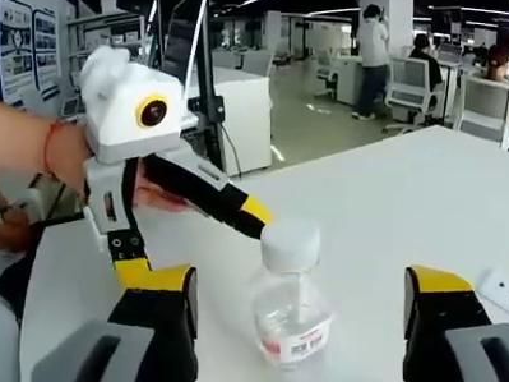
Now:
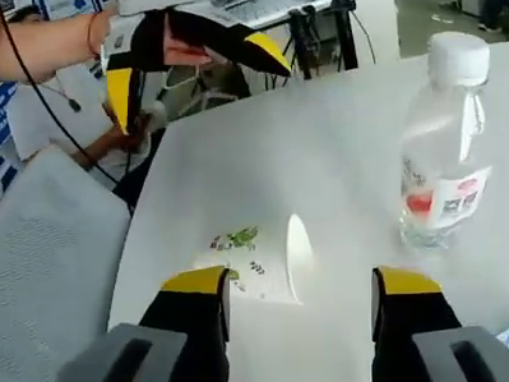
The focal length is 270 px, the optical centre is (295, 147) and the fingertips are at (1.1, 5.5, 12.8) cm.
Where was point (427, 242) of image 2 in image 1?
[286, 368]
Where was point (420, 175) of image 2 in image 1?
[266, 332]
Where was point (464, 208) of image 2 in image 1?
[313, 346]
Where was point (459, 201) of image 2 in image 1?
[306, 344]
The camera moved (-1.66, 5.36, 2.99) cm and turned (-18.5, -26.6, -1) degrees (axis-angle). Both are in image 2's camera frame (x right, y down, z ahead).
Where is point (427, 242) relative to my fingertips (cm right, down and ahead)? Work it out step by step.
Match in image 1: (286, 368)
Lens distortion: too large to triangulate
Depth ~ 18.1 cm
Right of the camera ~ 10.2 cm
Down from the camera ~ 7.3 cm
From the fingertips = (right, down, depth) - fingertips = (10.2, 7.3, 18.1) - (1.1, 5.5, 12.8) = (9.1, 1.8, 5.3) cm
If I closed now, would that point be between the fingertips? no
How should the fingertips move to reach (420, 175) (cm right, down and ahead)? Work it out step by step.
Match in image 1: (266, 332)
Lens distortion: too large to triangulate
Depth ~ 14.5 cm
Right of the camera ~ 7.3 cm
Down from the camera ~ 1.6 cm
From the fingertips = (right, down, depth) - fingertips = (7.3, 1.6, 14.5) - (1.1, 5.5, 12.8) = (6.2, -3.9, 1.7) cm
If I closed now, would that point be between the fingertips? no
